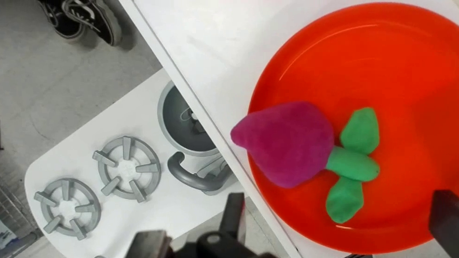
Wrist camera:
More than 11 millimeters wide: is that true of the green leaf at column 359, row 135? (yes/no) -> yes
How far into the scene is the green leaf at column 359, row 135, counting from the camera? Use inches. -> About 10.1 inches from the camera.
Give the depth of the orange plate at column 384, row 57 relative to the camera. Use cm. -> Looks like 25.1 centimeters.
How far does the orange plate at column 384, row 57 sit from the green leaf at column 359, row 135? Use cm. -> They're about 6.0 centimeters apart.
